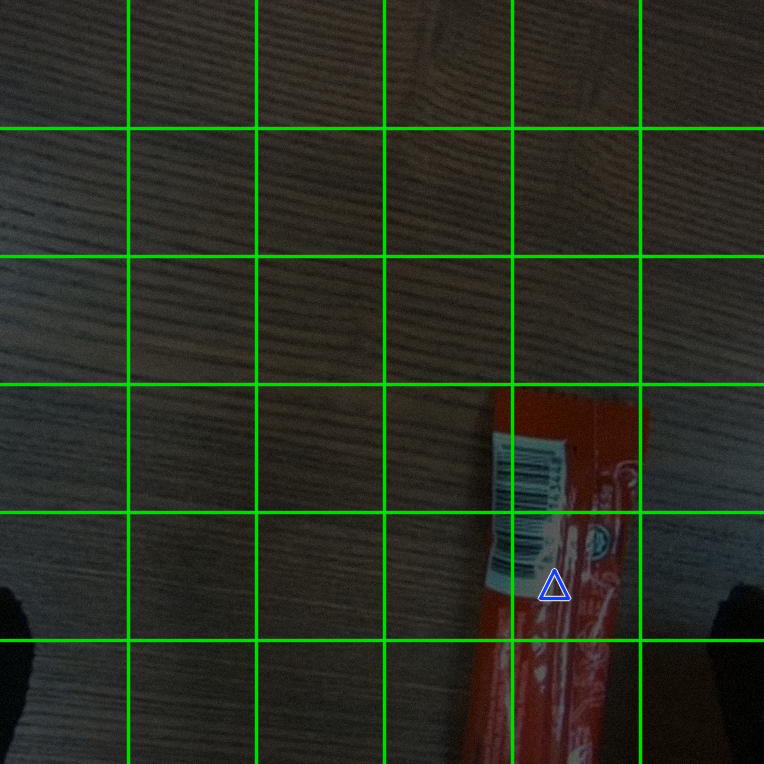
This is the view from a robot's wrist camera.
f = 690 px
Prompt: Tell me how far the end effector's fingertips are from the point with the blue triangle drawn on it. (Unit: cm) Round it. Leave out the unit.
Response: 6

